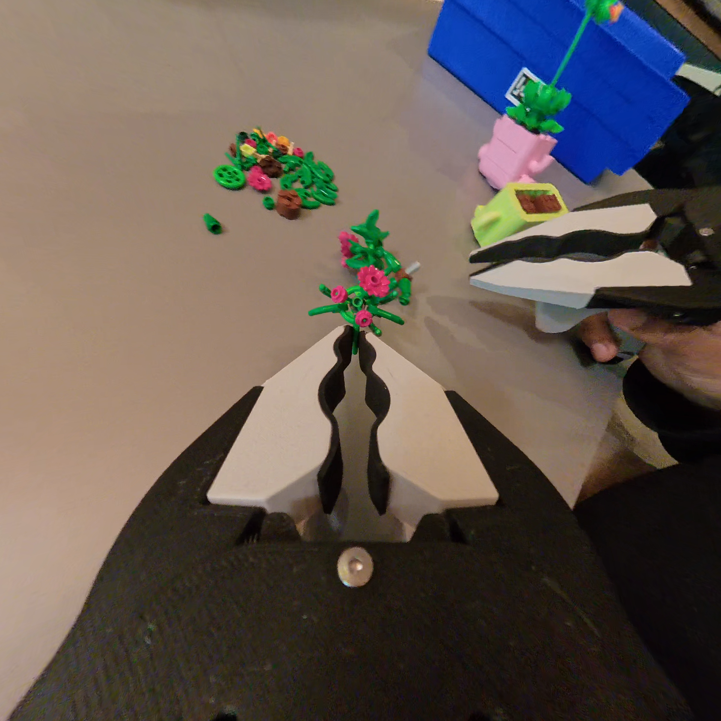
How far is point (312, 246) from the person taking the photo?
201mm

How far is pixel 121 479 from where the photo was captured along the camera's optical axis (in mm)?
122

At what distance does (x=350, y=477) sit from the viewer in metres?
0.152

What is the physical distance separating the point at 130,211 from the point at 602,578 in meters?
0.238

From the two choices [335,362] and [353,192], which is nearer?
[335,362]

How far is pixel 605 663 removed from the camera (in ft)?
0.133

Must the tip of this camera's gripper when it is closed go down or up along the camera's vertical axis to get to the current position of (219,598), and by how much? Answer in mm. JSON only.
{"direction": "down", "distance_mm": 51}

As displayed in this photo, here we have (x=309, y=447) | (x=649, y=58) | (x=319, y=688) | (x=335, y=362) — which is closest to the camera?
(x=319, y=688)

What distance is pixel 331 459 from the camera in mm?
73

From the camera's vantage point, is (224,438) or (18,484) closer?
(224,438)

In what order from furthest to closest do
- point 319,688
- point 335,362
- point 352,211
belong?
point 352,211, point 335,362, point 319,688

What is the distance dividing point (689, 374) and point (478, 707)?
0.268 m

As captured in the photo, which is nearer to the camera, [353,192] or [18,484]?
[18,484]

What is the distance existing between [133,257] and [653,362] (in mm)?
345

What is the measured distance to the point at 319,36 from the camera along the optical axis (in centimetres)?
30.8

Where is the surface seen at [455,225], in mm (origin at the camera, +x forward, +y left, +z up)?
(263, -83, 117)

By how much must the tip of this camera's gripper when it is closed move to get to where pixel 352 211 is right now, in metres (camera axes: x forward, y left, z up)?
(0.075, 0.006, 0.098)

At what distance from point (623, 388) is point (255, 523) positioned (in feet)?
1.028

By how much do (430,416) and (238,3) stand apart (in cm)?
42.3

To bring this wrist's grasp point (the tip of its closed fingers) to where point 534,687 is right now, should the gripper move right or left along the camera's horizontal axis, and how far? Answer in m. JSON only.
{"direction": "right", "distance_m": 0.022}

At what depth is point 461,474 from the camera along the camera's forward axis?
2.74 inches

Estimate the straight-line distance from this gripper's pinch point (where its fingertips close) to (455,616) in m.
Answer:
0.121

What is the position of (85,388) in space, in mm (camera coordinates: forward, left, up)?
(129, 117, -12)

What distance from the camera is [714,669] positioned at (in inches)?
5.38

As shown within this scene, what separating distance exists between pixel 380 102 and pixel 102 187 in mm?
264

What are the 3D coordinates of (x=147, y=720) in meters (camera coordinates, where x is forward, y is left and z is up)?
(0.036, 0.026, -0.043)

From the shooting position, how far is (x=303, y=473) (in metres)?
0.069
